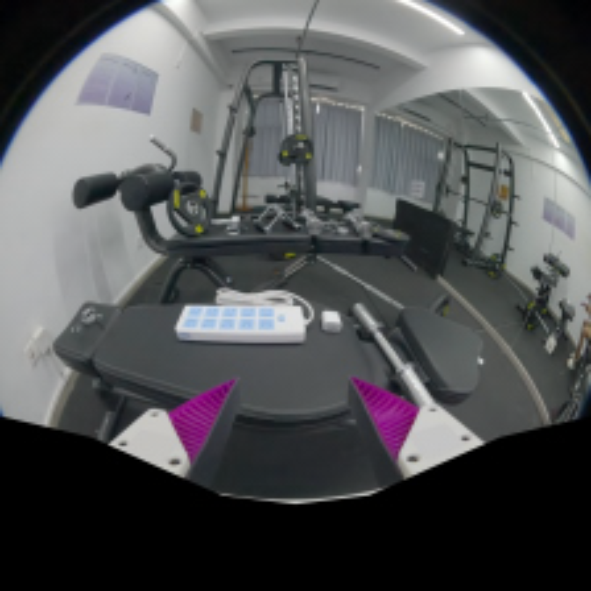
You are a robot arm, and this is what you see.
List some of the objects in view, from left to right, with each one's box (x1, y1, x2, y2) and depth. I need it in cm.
black weight bench: [74, 171, 406, 303]; 60.5 cm
white power strip: [174, 306, 306, 343]; 49.1 cm
grey curtain: [248, 100, 361, 185]; 369.1 cm
silver metal bar: [298, 55, 317, 211]; 206.0 cm
white power adapter: [322, 311, 343, 332]; 54.5 cm
silver metal bar: [351, 303, 435, 406]; 42.9 cm
grey curtain: [372, 116, 443, 203]; 404.8 cm

